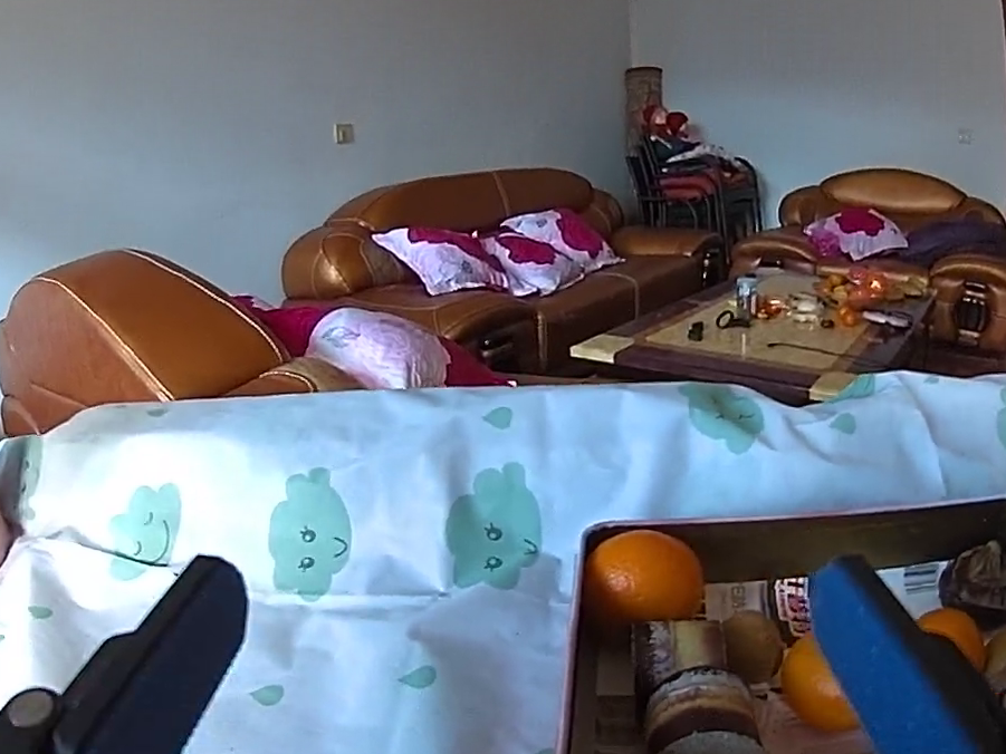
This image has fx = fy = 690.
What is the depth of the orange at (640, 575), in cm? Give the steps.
Actual size ≈ 4.3 cm
Endpoints: (583, 580), (702, 570)
Apparent size = √((702 − 583)² + (580 − 570)²) = 119 px
Depth = focal length × actual size ÷ apparent size = 690 × 4.3 ÷ 119 = 24.9 cm
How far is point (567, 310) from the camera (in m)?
2.494
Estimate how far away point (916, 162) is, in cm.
359.7
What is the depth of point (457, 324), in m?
2.102
